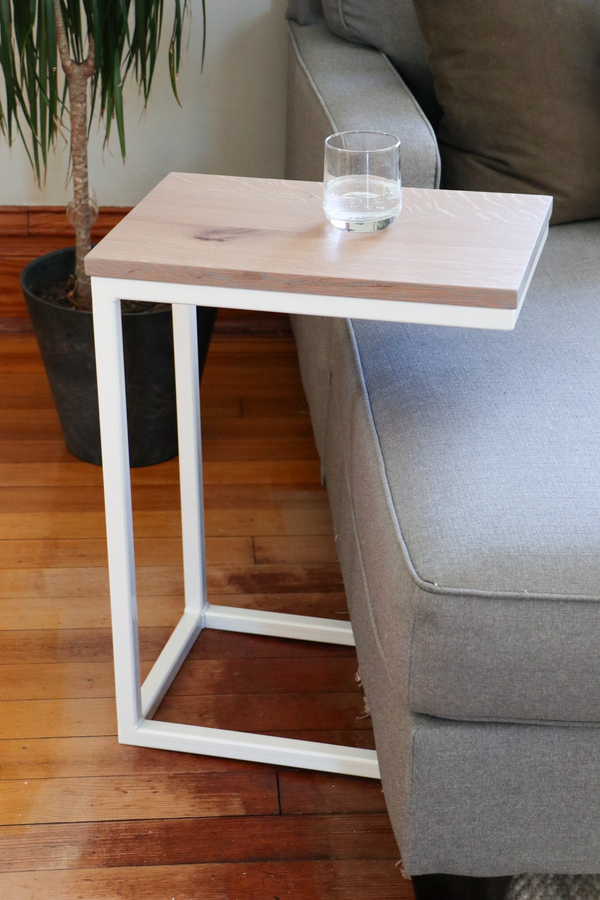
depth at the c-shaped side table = 4 feet.
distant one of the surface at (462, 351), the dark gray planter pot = The dark gray planter pot.
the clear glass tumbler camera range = 4 feet.
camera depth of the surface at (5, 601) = 6 feet.
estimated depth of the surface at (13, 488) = 7 feet.
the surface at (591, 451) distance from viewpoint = 4 feet.
